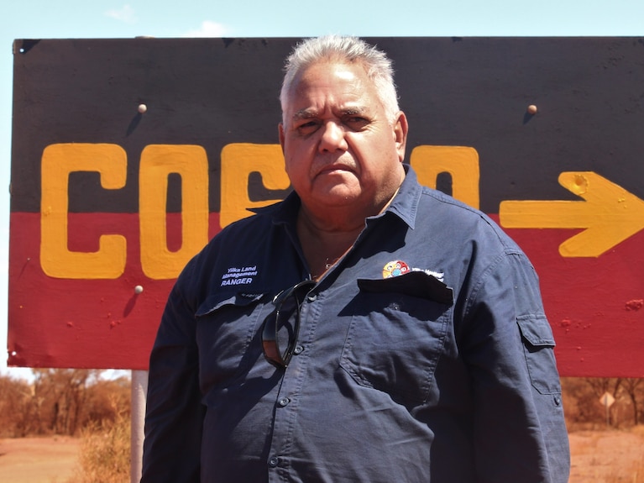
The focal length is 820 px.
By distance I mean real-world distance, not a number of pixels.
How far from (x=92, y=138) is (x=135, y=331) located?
3.42 feet

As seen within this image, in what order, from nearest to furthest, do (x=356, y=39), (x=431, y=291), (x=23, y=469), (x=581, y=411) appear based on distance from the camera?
(x=431, y=291)
(x=356, y=39)
(x=23, y=469)
(x=581, y=411)

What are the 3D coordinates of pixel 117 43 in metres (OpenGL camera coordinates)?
(-1.08, 1.05, -4.34)

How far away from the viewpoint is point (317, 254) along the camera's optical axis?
233 cm

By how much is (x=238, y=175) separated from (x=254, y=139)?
0.20 metres

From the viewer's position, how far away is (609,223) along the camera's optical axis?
13.3 ft

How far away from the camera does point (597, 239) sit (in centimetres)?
405

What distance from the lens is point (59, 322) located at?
4272mm

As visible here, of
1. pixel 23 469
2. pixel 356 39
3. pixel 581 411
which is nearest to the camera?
pixel 356 39

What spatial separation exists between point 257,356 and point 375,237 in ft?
1.44

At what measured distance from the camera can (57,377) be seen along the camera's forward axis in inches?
748

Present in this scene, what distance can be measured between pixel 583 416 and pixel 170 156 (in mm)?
18953

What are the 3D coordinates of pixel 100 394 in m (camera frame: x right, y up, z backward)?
(-5.21, -3.59, -19.28)

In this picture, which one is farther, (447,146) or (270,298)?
(447,146)

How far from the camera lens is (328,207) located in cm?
224

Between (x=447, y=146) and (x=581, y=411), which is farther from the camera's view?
(x=581, y=411)

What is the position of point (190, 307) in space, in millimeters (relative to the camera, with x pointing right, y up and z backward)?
(-387, -192, -2407)

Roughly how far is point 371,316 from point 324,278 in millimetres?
176

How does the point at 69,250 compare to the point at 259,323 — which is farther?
the point at 69,250

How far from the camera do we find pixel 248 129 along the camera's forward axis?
4.23m

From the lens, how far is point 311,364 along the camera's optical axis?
2.00 meters

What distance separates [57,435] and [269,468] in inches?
700

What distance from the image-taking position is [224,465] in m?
2.07
